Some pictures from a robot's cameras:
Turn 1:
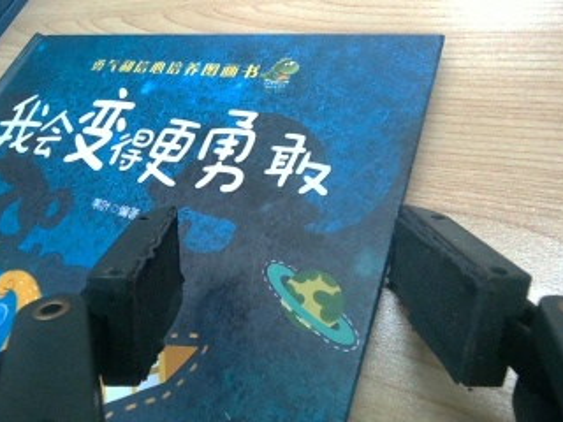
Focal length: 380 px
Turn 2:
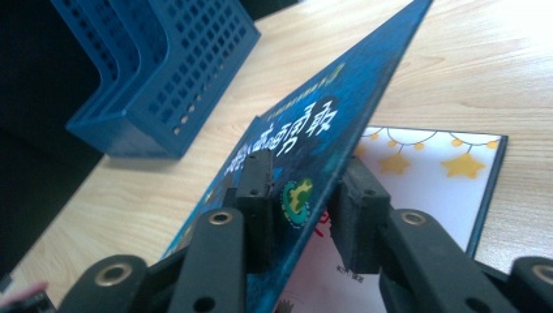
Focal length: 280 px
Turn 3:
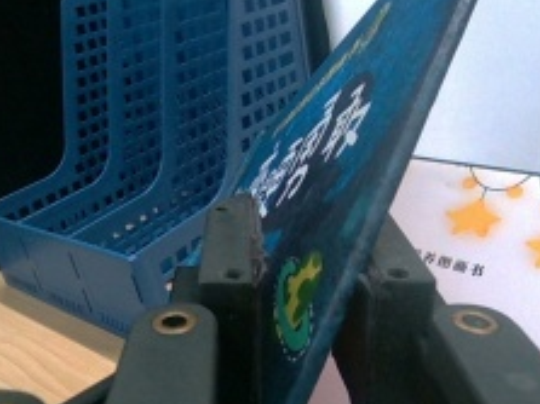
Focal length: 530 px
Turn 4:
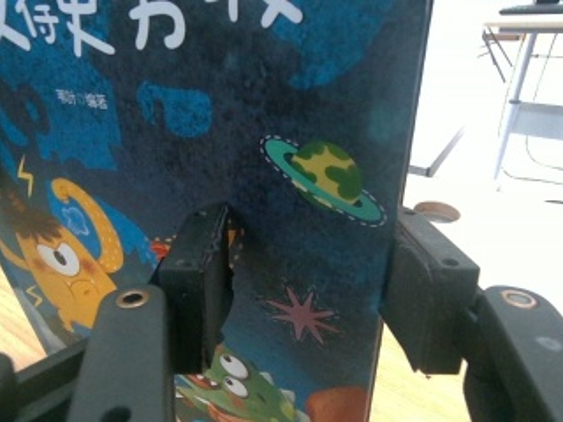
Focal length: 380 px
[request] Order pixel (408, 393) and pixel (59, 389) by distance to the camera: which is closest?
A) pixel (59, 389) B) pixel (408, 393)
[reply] A)
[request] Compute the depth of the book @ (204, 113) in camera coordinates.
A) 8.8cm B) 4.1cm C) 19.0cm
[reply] A)
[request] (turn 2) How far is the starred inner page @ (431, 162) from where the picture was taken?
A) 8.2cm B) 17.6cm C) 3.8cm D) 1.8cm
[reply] B)
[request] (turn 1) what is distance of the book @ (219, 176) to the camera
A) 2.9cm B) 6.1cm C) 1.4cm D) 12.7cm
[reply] D)
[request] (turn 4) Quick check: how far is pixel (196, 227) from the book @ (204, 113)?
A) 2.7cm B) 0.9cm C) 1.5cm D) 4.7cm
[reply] A)
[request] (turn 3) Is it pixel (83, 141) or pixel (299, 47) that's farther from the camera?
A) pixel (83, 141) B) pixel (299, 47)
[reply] A)
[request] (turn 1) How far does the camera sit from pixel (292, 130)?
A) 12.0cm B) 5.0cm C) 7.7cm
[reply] A)
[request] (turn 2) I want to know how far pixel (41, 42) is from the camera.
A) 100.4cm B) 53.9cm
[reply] A)
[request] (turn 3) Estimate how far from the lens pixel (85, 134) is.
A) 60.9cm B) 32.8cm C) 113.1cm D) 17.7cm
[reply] A)
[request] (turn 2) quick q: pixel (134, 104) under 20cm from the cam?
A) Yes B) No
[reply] B)
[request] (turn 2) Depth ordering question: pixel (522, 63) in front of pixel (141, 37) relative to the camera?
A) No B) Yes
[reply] B)
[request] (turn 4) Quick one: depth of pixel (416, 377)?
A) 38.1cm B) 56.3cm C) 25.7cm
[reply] C)
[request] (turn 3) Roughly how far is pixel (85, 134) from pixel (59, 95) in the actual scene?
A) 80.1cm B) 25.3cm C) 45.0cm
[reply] A)
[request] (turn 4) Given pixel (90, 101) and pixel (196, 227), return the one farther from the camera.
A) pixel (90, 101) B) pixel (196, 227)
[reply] A)
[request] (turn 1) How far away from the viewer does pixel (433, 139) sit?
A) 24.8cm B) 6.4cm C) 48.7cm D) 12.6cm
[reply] D)
